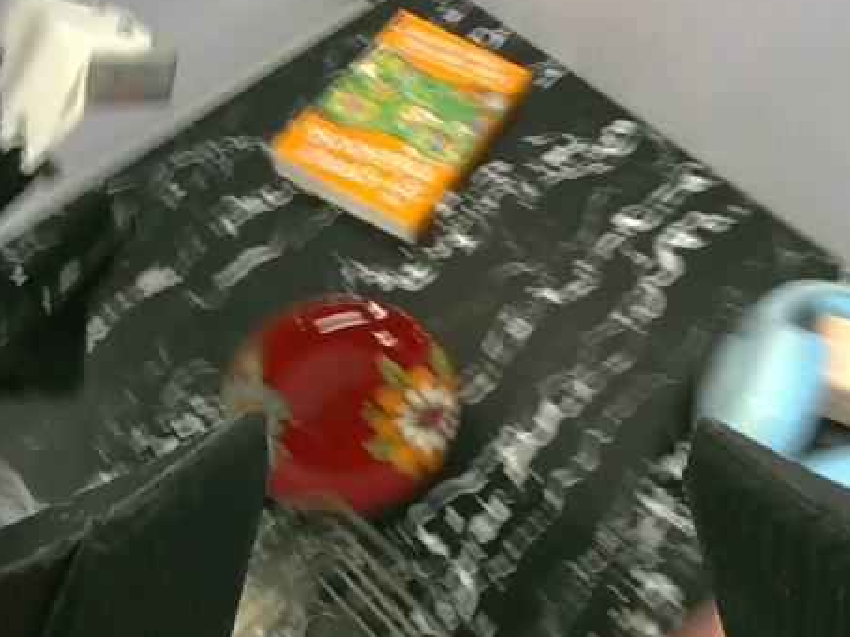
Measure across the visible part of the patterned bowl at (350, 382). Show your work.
Physical size ≈ 15.7 cm
Opposite edges: (300, 305), (395, 504)
Apparent size = √((395 − 300)² + (504 − 305)²) = 221 px
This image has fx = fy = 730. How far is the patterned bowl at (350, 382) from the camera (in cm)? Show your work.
Distance = focal length × physical size / apparent size = 730 × 15.7 / 221 = 51.9 cm
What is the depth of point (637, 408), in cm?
53.0
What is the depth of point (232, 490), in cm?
12.8
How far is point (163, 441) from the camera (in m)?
0.49
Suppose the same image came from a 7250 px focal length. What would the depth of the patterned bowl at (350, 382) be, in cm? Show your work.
Distance = focal length × physical size / apparent size = 7250 × 15.7 / 221 = 515.0 cm
